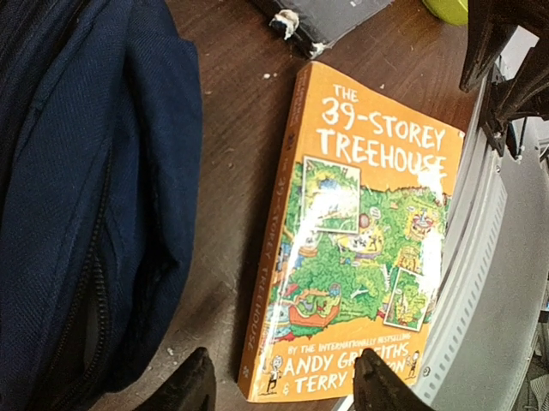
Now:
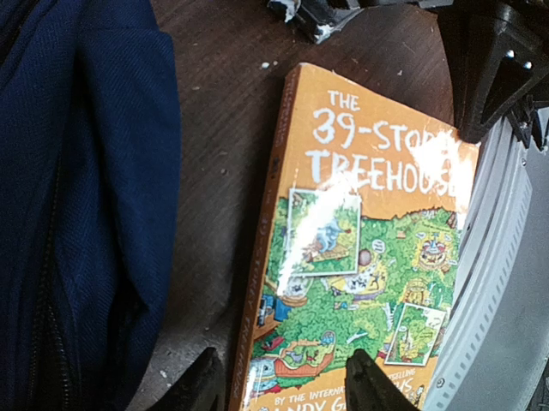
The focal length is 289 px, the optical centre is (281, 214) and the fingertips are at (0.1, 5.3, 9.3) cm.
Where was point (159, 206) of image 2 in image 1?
[189, 180]
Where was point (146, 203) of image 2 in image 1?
[181, 175]
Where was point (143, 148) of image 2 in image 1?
[179, 132]
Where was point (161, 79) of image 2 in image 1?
[190, 79]
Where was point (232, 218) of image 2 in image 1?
[238, 206]
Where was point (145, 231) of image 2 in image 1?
[180, 197]
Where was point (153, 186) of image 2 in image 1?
[186, 163]
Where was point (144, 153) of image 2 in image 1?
[180, 136]
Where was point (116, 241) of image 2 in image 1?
[151, 208]
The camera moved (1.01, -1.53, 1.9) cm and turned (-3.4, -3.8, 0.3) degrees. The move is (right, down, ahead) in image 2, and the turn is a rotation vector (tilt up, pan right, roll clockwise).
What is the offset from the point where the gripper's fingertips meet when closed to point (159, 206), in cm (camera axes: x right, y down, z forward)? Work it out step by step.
Match in image 1: (189, 180)
Lens distortion: small
Corrected for the turn = (189, 180) rotated by (3.4, 3.8, -0.3) degrees = (209, 164)
Shift in x = 209 - 159 = 50 px
Pixels from centre = 209 - 281 = -72 px
Depth = (focal length * move right - pixels from centre * move ahead) / shift = (289 * 1.01 - (-72) * 1.9) / 50 = (291.89 - (-136.8)) / 50 = 428.69 / 50 = 8.6 cm
Right of the camera ~ -3.9 cm
Down from the camera ~ -0.2 cm
Offset = (right, down, depth) - fingertips = (-3.9, -0.2, 8.6) - (0.1, 5.3, 9.3) = (-4.0, -5.5, -0.7) cm
Between the fingers? no
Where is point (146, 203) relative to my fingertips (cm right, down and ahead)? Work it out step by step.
Match in image 1: (181, 175)
Lens distortion: too large to triangulate
Depth ~ 7.6 cm
Right of the camera ~ -3.8 cm
Down from the camera ~ -0.3 cm
Offset = (right, down, depth) - fingertips = (-3.8, -0.3, 7.6) - (0.1, 5.3, 9.3) = (-3.9, -5.6, -1.7) cm
Between the fingers? no
